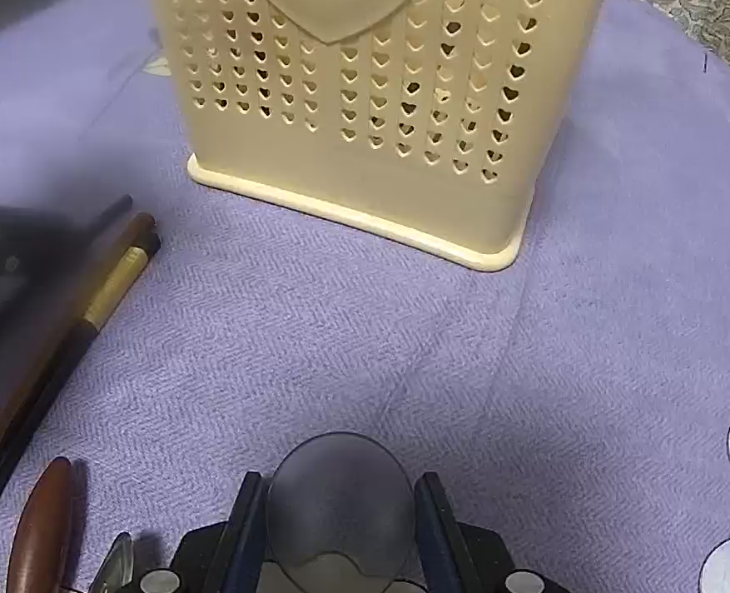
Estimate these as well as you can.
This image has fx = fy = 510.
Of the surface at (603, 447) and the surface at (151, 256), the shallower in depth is the surface at (603, 447).
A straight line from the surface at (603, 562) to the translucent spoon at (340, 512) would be 7.3 cm long.
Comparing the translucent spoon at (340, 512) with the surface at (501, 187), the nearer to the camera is the translucent spoon at (340, 512).
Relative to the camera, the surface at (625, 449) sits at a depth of 13.4 cm.
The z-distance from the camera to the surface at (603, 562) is 11.4 cm.
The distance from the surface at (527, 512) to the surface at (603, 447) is 3.2 cm.
